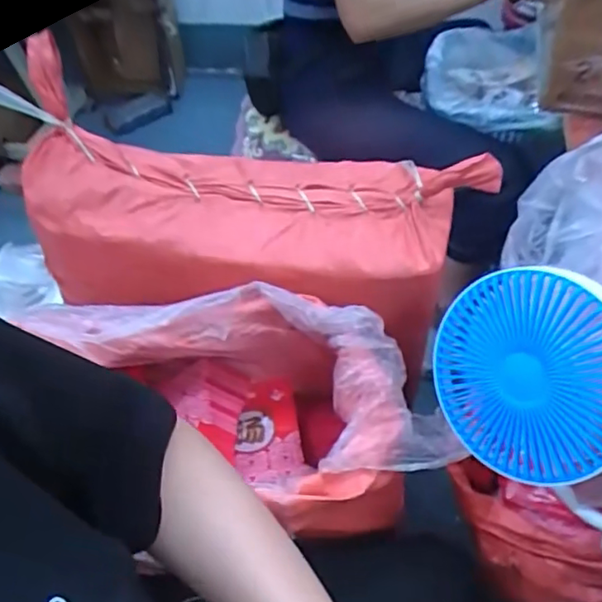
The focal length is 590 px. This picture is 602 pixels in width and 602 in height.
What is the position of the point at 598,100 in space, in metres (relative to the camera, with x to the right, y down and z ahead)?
(0.413, -0.279, 0.826)

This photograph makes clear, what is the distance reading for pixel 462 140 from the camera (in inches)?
47.59

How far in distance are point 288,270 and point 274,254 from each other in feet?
0.074

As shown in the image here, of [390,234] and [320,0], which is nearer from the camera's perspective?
[390,234]

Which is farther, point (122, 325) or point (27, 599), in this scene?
point (122, 325)

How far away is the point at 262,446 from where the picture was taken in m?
0.705

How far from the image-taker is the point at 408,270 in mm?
610

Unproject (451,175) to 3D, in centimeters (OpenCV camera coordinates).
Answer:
(15.8, -13.2, 62.6)

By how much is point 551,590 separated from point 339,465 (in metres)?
0.309

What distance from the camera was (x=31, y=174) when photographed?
65.7 centimetres

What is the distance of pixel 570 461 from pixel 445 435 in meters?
0.166

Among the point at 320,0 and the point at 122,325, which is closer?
the point at 122,325

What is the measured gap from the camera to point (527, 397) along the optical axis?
0.461m

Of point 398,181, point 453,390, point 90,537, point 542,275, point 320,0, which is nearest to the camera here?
point 90,537

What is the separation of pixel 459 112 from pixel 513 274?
2.609 feet

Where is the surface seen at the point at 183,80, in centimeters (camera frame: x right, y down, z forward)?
(-40.8, -76.8, 207.2)

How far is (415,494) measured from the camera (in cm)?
114.0

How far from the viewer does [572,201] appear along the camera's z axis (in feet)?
1.769

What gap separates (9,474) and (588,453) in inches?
15.02

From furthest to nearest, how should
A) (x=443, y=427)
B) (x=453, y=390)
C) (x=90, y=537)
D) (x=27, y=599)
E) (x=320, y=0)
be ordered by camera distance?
(x=320, y=0) → (x=443, y=427) → (x=453, y=390) → (x=90, y=537) → (x=27, y=599)

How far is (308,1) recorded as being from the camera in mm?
1061

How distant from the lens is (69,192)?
2.133 ft

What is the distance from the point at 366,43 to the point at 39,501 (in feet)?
3.271
